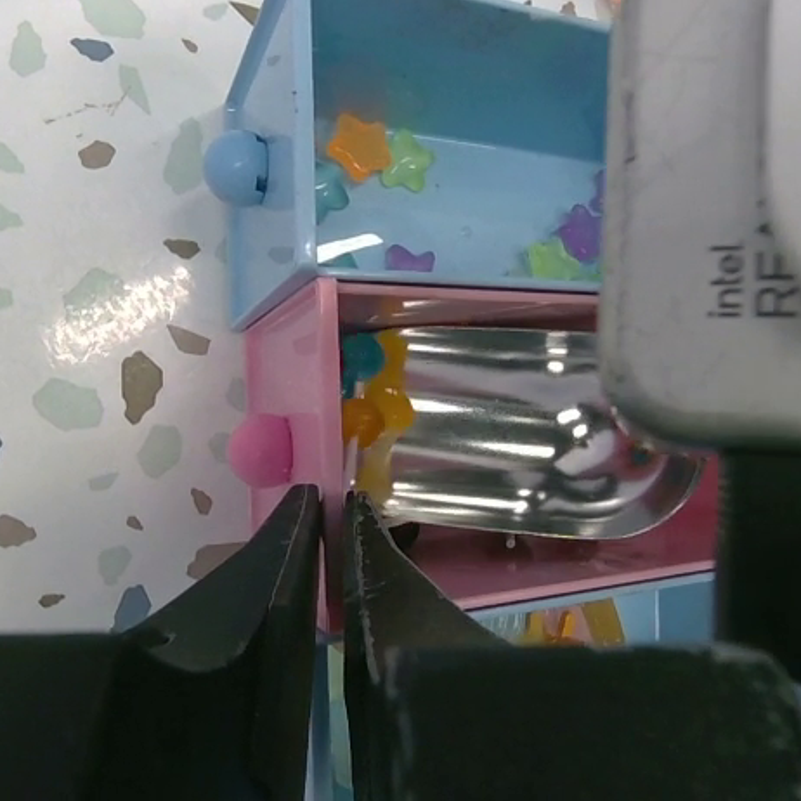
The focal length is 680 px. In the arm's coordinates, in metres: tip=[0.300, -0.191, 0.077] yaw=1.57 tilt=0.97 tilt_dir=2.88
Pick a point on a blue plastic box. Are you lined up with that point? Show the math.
Blue plastic box: pixel (486, 85)
Where the gripper would land if it went straight down: (264, 485)
Gap right in the image ≈ 0.059 m
Gap up in the image ≈ 0.123 m
Image right, in the arm's axes = (cos(yaw), sin(yaw)) = (cos(1.57), sin(1.57)) = (0.001, 1.000)
Image up, in the arm's axes = (-sin(yaw), cos(yaw)) = (-1.000, 0.001)
Move = gap right × image right + gap up × image up = 0.059 × (0.001, 1.000) + 0.123 × (-1.000, 0.001) = (-0.123, 0.059) m
Target = tip + move = (0.300, -0.191) + (-0.123, 0.059) = (0.177, -0.132) m
Length of the move = √((-0.123)² + 0.059²) = 0.136 m
Lined up (within 0.02 m)? 0.136 ≥ 0.02, so no
